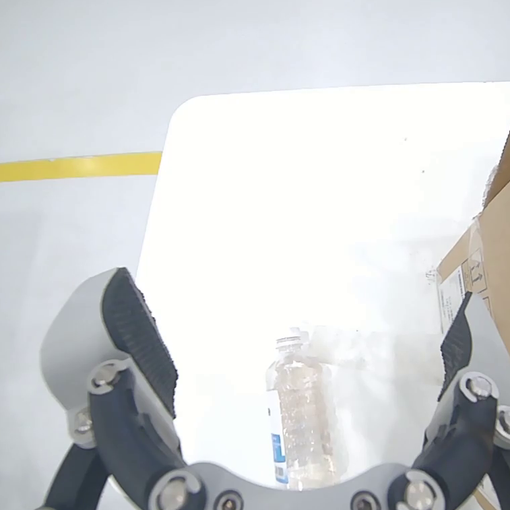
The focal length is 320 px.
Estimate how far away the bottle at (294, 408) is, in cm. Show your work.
Real size ~ 7.0 cm
Opposite edges: (269, 412), (328, 405)
Size in the image = sqrt((328 - 269)**2 + (412 - 405)**2) = 59 px
Depth = focal length * real size / size in the image = 320 * 7.0 / 59 = 38.0 cm
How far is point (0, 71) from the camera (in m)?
1.553
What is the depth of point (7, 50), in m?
1.583
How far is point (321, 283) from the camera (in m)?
0.412
